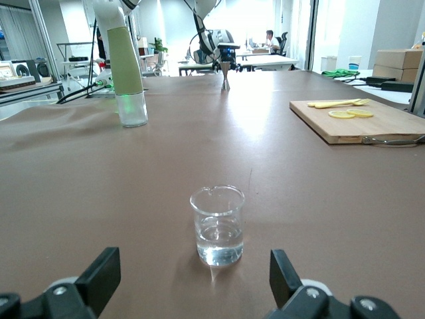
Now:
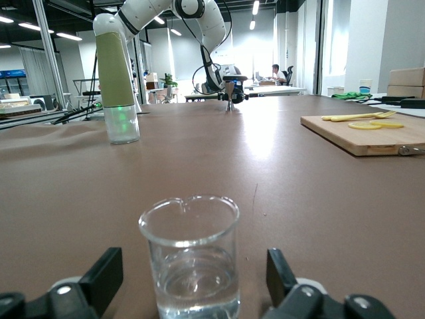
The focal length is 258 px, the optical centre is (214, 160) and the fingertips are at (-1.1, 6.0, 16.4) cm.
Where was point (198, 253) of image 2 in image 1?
[217, 219]
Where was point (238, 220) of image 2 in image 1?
[243, 202]
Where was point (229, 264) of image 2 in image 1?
[237, 225]
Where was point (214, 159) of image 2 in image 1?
[216, 144]
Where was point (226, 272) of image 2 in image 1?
[235, 230]
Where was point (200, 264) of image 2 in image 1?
[219, 225]
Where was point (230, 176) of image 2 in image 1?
[230, 161]
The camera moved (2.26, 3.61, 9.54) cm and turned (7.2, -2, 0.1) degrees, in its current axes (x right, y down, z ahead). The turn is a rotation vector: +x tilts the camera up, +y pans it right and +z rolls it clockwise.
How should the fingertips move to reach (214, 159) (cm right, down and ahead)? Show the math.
In image 1: (216, 144)
Lens distortion: small, but the parallax is too slight for a reliable depth
Depth by eye ≈ 42.1 cm
Right of the camera = (x − centre x) × depth ÷ focal length = (214 − 214) × 42.1 ÷ 258 = 0.0 cm
Down from the camera = (y − centre y) × depth ÷ focal length = (159 − 160) × 42.1 ÷ 258 = -0.2 cm
Offset = (right, down, depth) − fingertips = (0.0, -0.2, 42.1) − (-1.1, 6.0, 16.4) = (1.1, -6.2, 25.7) cm
Is that point where the fingertips would close? no
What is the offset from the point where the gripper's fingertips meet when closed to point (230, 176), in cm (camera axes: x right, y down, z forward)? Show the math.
In image 1: (230, 161)
Lens distortion: small
Without the rotation = (230, 161) rotated by (-7.2, 2, -0.1) degrees = (239, 194)
Disparity in y = 194 − 176 = 18 px
Pixels from centre = 194 − 160 = 34 px
Depth = (focal length × move down − pixels from centre × move ahead) ÷ disparity = (258 × 3.61 − 34 × 9.54) ÷ 18 = (931.38 − 324.36) ÷ 18 = 607.02 ÷ 18 = 33.7 cm
Right of the camera = (x − centre x) × depth ÷ focal length = (230 − 214) × 33.7 ÷ 258 = 2.1 cm
Down from the camera = (y − centre y) × depth ÷ focal length = (176 − 160) × 33.7 ÷ 258 = 2.1 cm
Offset = (right, down, depth) − fingertips = (2.1, 2.1, 33.7) − (-1.1, 6.0, 16.4) = (3.2, -3.9, 17.3) cm
Is that point where the fingertips would close? no
